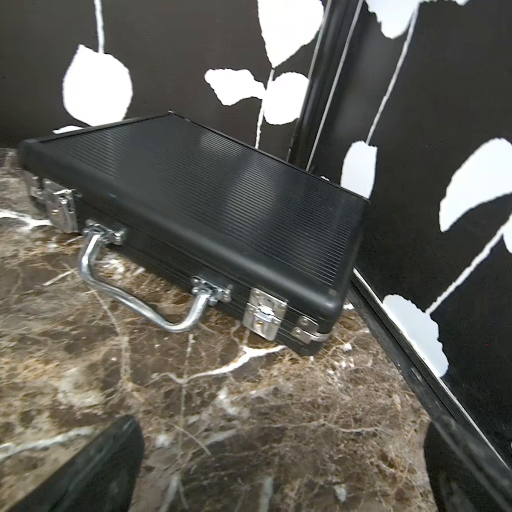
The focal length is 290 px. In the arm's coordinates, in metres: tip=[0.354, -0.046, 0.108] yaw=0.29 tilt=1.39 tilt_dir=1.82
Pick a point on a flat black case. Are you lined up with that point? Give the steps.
Flat black case: pixel (220, 208)
Spot straight below the gripper: below the picture
Gap right in the picture ≈ -0.049 m
Gap up in the picture ≈ 0.179 m
Picture right, in the arm's axes = (cos(yaw), sin(yaw)) = (cos(0.29), sin(0.29)) = (0.958, 0.286)
Picture up, in the arm's axes = (-sin(yaw), cos(yaw)) = (-0.286, 0.958)
Move = gap right × picture right + gap up × picture up = -0.049 × (0.958, 0.286) + 0.179 × (-0.286, 0.958) = (-0.098, 0.157) m
Goal = tip + move = (0.354, -0.046) + (-0.098, 0.157) = (0.256, 0.111) m
Length of the move = √((-0.098)² + 0.157²) = 0.185 m
Lined up (within 0.02 m)? 0.185 ≥ 0.02, so no
